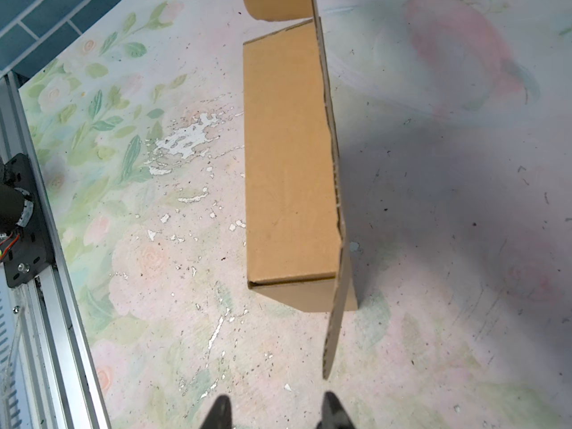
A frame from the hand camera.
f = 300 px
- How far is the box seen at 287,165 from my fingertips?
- 0.107 m
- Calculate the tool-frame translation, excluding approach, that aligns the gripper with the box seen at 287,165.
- 0.009 m to the right / 0.047 m up
